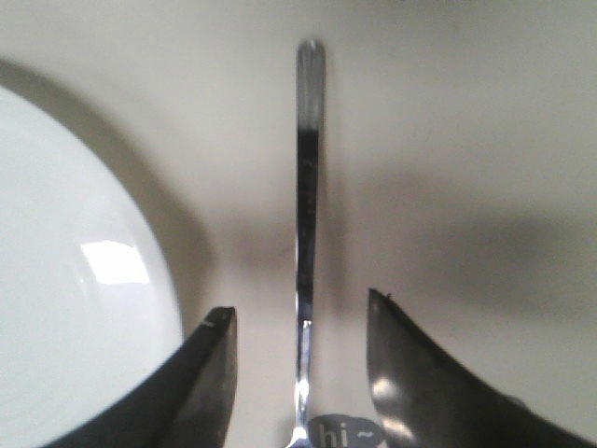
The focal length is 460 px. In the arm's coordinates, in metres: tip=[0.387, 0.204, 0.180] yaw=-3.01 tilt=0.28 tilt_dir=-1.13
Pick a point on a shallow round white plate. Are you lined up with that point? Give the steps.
Shallow round white plate: at (90, 319)
Spot straight below the gripper: (319, 282)
Error right in the picture: about -0.087 m
Error up in the picture: about -0.013 m
Picture right, in the arm's axes = (cos(yaw), sin(yaw)) = (cos(-3.01), sin(-3.01)) = (-0.991, -0.131)
Picture up, in the arm's axes = (-sin(yaw), cos(yaw)) = (0.131, -0.991)
Move = error right * picture right + error up * picture up = -0.087 * (-0.991, -0.131) + (-0.013) * (0.131, -0.991) = (0.085, 0.024) m
Goal = tip + move = (0.387, 0.204) + (0.085, 0.024) = (0.472, 0.228) m
Length of the move = sqrt(0.085^2 + 0.024^2) = 0.088 m
Lined up (within 0.02 m)? 0.088 >= 0.02, so no
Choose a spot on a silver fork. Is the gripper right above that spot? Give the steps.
Silver fork: at (310, 56)
Spot straight below the gripper: (319, 282)
Error right in the picture: about -0.001 m
Error up in the picture: about 0.082 m
Picture right, in the arm's axes = (cos(yaw), sin(yaw)) = (cos(-3.01), sin(-3.01)) = (-0.991, -0.131)
Picture up, in the arm's axes = (-sin(yaw), cos(yaw)) = (0.131, -0.991)
Move = error right * picture right + error up * picture up = -0.001 * (-0.991, -0.131) + 0.082 * (0.131, -0.991) = (0.012, -0.081) m
Goal = tip + move = (0.387, 0.204) + (0.012, -0.081) = (0.399, 0.123) m
Length of the move = sqrt(0.012^2 + (-0.081)^2) = 0.082 m
Lined up (within 0.02 m)? 0.082 >= 0.02, so no
